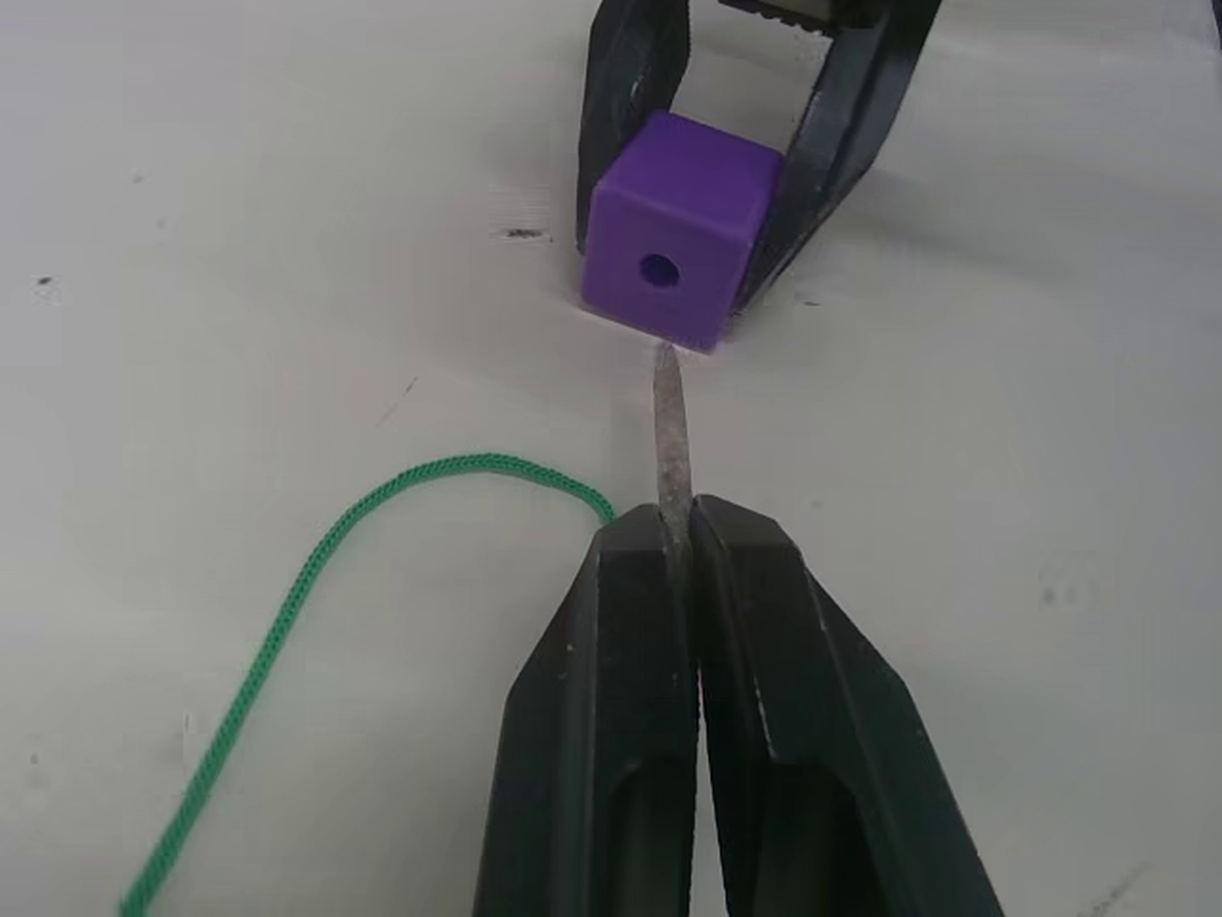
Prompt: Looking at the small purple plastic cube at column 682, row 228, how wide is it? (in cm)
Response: about 3.2 centimeters

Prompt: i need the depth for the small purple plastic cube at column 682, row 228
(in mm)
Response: about 143 millimeters

